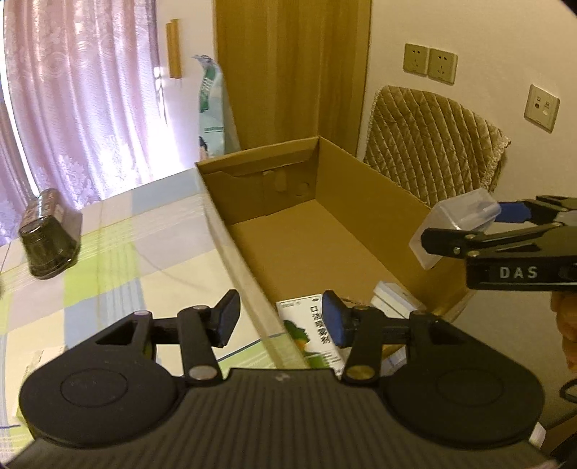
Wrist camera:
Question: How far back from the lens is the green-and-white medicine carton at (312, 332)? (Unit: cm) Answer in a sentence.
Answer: Relative to the camera, the green-and-white medicine carton at (312, 332) sits at a depth of 26.4 cm.

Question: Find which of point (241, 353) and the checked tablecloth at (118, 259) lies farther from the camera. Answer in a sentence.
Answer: Comparing how far point (241, 353) and the checked tablecloth at (118, 259) are from the camera, the farther is the checked tablecloth at (118, 259).

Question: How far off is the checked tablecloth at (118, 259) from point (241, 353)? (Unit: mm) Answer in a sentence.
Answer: From point (241, 353) to the checked tablecloth at (118, 259) it is 261 mm.

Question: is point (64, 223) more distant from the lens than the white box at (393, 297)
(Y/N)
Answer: Y

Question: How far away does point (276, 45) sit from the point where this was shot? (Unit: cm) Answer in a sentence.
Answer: Measured from the camera, point (276, 45) is 54.1 cm away.

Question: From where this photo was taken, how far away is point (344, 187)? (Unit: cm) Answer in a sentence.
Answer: Along the camera's viewing axis, point (344, 187) is 41.1 cm out.

